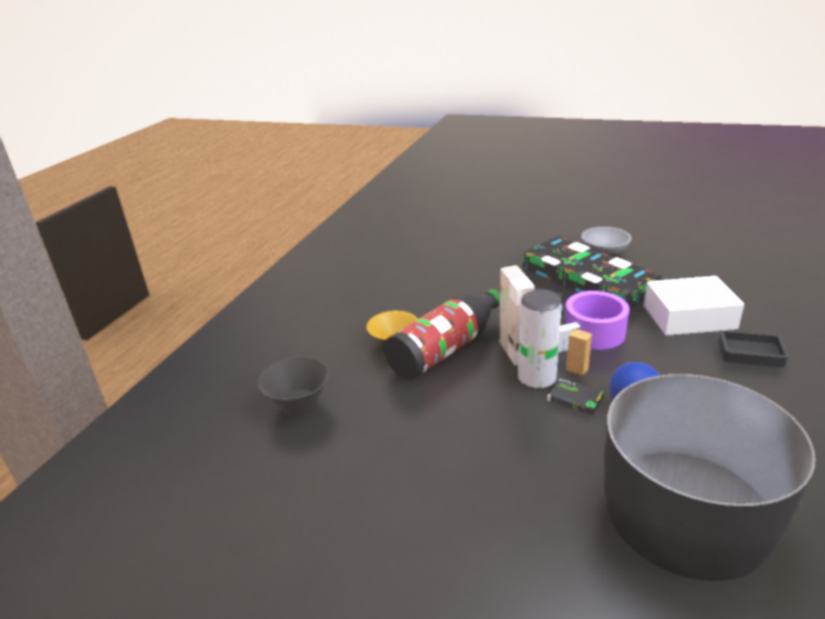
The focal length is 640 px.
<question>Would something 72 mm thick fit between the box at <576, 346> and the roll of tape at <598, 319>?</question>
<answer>nope</answer>
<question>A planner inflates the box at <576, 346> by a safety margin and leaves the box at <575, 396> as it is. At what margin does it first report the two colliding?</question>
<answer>approximately 33 mm</answer>
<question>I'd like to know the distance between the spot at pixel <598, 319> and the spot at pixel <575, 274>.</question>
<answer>approximately 104 mm</answer>
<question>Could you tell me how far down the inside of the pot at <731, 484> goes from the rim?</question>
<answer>approximately 110 mm</answer>
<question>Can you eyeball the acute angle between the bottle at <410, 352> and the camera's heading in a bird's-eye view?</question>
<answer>approximately 46°</answer>
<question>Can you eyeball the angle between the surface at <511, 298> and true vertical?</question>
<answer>approximately 0°</answer>
